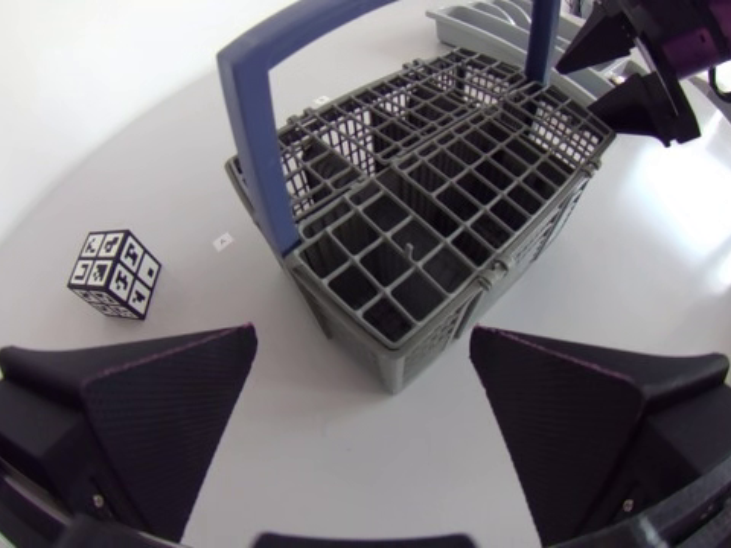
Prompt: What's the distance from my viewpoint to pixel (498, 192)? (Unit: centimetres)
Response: 15.9 cm.

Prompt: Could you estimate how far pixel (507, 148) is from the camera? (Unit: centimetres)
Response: 17.9 cm.

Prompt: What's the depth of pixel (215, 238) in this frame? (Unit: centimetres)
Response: 30.8 cm.

